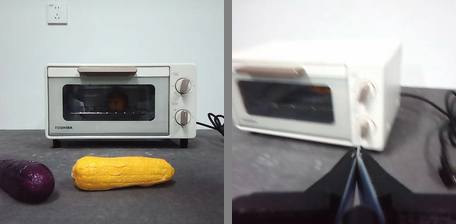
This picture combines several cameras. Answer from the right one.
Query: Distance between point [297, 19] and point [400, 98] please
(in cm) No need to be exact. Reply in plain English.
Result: Between point [297, 19] and point [400, 98], the distance is 47 cm.
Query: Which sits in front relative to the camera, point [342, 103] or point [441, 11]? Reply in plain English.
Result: Weighing point [342, 103] against point [441, 11] for camera distance, the nearer is point [342, 103].
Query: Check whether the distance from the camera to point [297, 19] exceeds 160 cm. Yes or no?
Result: no
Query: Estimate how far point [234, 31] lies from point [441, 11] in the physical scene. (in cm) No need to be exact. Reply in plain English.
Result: Measured in 3D, the distance from point [441, 11] to point [234, 31] is 79 cm.
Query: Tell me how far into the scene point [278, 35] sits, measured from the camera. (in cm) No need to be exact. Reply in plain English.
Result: The distance between the lens and point [278, 35] is 84 cm.
